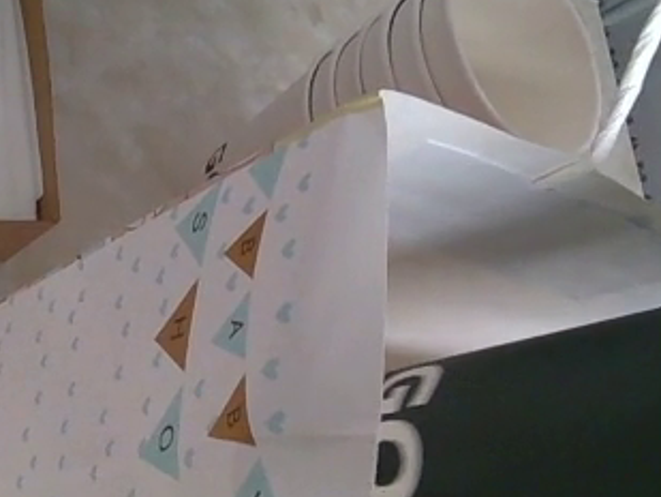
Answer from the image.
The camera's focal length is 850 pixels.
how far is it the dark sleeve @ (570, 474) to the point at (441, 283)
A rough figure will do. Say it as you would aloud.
ninety-two millimetres

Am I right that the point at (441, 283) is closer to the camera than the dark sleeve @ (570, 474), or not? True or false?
false

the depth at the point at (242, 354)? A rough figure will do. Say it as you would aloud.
one hundred forty millimetres

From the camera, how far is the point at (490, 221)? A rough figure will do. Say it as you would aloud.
two hundred one millimetres

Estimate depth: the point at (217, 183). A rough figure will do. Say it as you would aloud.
one hundred sixty-five millimetres

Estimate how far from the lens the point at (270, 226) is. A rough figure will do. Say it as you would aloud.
one hundred forty-six millimetres

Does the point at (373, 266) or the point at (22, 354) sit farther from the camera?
the point at (22, 354)

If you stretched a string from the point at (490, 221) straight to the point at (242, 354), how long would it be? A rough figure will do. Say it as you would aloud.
eighty-three millimetres

